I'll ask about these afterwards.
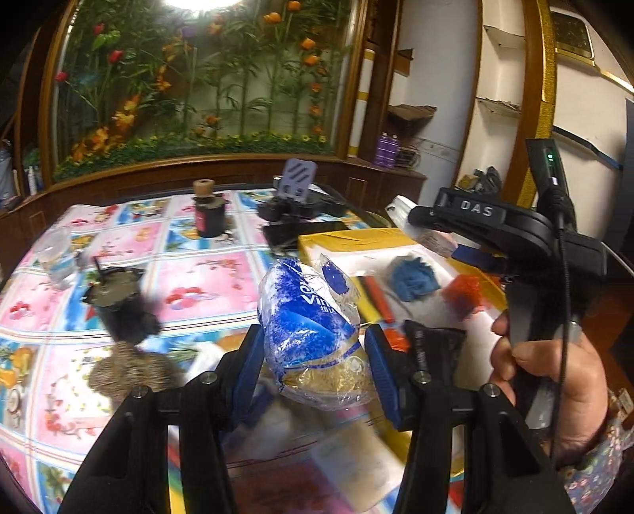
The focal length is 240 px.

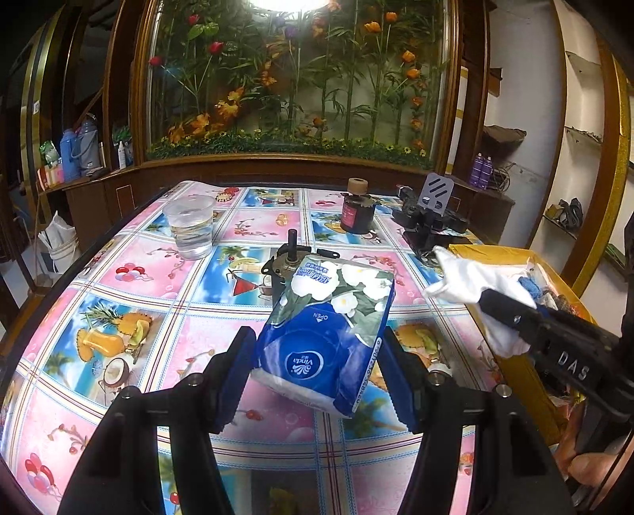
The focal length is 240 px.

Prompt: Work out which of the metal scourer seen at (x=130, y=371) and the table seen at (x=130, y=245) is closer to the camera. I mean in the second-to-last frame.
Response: Looks like the metal scourer.

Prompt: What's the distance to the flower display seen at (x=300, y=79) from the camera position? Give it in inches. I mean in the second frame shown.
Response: 39.7 inches from the camera.

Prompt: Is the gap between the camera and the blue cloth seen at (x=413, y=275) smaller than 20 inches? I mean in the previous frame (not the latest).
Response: Yep.

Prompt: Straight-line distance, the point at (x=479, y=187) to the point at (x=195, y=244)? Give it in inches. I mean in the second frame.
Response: 62.2 inches

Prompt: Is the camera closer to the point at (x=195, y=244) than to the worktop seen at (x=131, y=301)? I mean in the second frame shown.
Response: Nope.

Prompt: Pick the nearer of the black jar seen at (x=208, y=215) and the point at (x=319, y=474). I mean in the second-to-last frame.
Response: Looks like the point at (x=319, y=474).

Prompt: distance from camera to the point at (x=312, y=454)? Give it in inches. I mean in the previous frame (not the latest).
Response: The depth is 5.6 inches.

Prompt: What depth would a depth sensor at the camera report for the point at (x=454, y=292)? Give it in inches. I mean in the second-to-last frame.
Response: The camera is 11.0 inches from the point at (x=454, y=292).

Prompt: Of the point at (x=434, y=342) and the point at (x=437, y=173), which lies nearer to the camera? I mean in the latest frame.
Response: Closer: the point at (x=434, y=342)

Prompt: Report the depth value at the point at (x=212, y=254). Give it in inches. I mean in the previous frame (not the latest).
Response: It's about 13.4 inches away.

